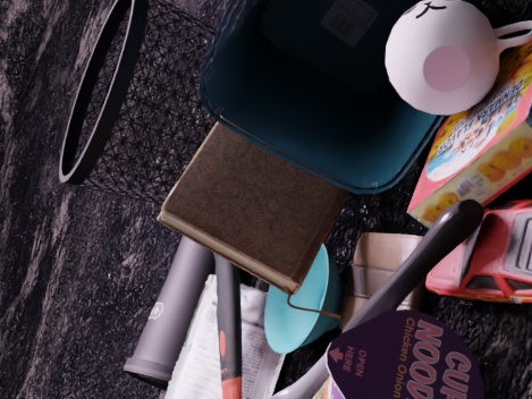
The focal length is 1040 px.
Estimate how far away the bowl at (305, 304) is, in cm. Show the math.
Opposite edges: (265, 334), (340, 276)
True size parallel to the image plane ≈ 9.5 cm
Size in the image = √((340 - 265)² + (334 - 276)²) = 95 px
Depth = focal length · true size / size in the image = 1040 · 9.5 / 95 = 104.0 cm
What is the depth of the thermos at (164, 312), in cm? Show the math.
Opposite edges: (202, 247), (143, 381)
True size parallel to the image plane ≈ 17.5 cm
Size in the image = √((202 - 143)² + (381 - 247)²) = 146 px
Depth = focal length · true size / size in the image = 1040 · 17.5 / 146 = 124.7 cm
